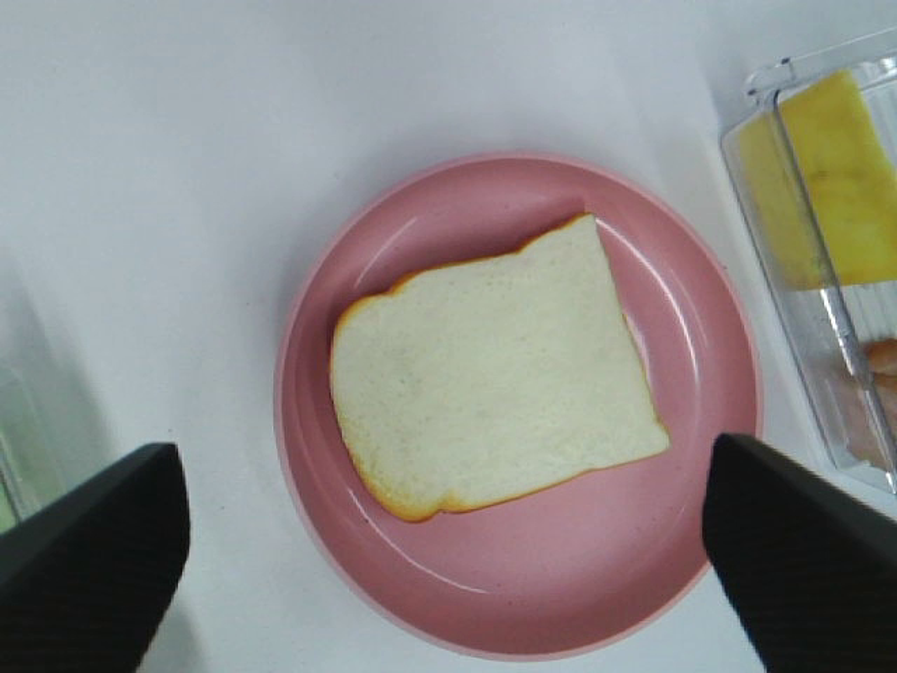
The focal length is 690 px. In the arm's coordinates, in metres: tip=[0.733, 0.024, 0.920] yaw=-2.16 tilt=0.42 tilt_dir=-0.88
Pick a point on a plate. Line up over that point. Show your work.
Plate: pixel (555, 571)
Where the gripper would land: (384, 399)
Error right in the picture ≈ 0.078 m
Error up in the picture ≈ -0.078 m
Picture right, in the arm's axes = (cos(yaw), sin(yaw)) = (cos(-2.16), sin(-2.16)) = (-0.556, -0.831)
Picture up, in the arm's axes = (-sin(yaw), cos(yaw)) = (0.831, -0.556)
Move = error right × picture right + error up × picture up = 0.078 × (-0.556, -0.831) + (-0.078) × (0.831, -0.556) = (-0.108, -0.021) m
Goal = tip + move = (0.733, 0.024) + (-0.108, -0.021) = (0.625, 0.003) m
Distance to move = √((-0.108)² + (-0.021)²) = 0.110 m
Lined up before moving (within 0.02 m)? 0.110 ≥ 0.02, so no
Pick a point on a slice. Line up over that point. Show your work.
Slice: pixel (487, 379)
Where the gripper would land: (384, 399)
Error right in the picture ≈ 0.042 m
Error up in the picture ≈ 0.009 m
Picture right, in the arm's axes = (cos(yaw), sin(yaw)) = (cos(-2.16), sin(-2.16)) = (-0.556, -0.831)
Picture up, in the arm's axes = (-sin(yaw), cos(yaw)) = (0.831, -0.556)
Move = error right × picture right + error up × picture up = 0.042 × (-0.556, -0.831) + 0.009 × (0.831, -0.556) = (-0.016, -0.040) m
Goal = tip + move = (0.733, 0.024) + (-0.016, -0.040) = (0.717, -0.016) m
Distance to move = √((-0.016)² + (-0.040)²) = 0.043 m
Lined up before moving (within 0.02 m)? 0.043 ≥ 0.02, so no
